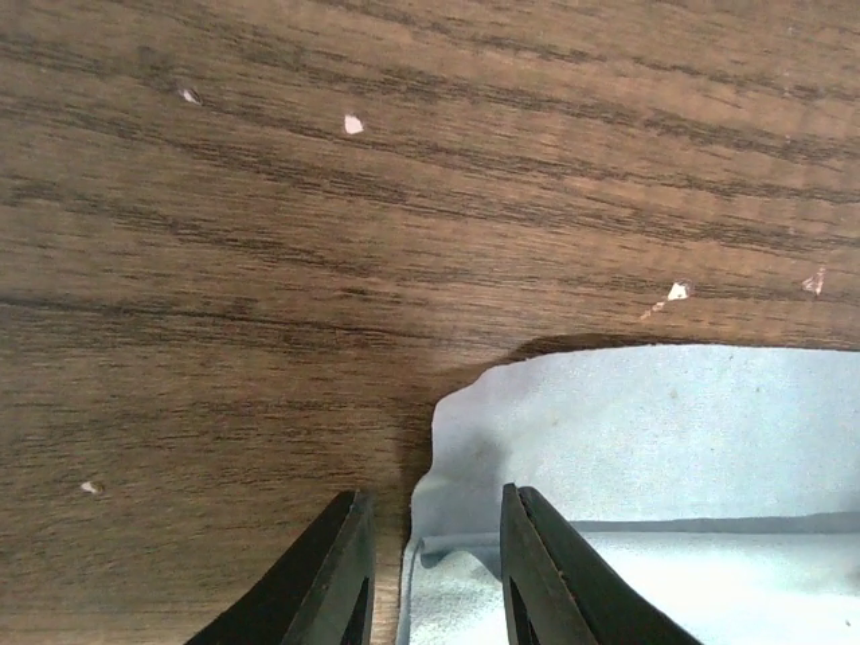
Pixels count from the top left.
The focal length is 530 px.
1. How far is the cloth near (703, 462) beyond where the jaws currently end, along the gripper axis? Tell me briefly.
1.7 cm forward.
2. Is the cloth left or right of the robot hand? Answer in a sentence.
Pretty sure it's right.
